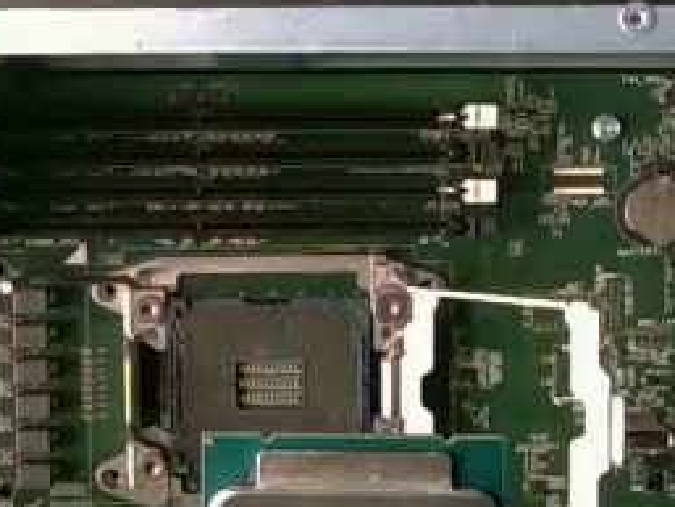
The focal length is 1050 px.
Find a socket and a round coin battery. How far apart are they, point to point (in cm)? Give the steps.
Socket: at (253, 369), depth ≈ 30.8 cm
Round coin battery: at (663, 206), depth ≈ 30.2 cm
Difference across the image ≈ 12.9 cm
Depth difference = 30.8 - 30.2 = 0.6 cm
Total distance = √(difference across the image² + depth difference²) = √(12.9² + 0.6²) = 12.9 cm
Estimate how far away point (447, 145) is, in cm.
30.1
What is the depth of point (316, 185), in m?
0.30
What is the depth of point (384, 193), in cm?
30.4
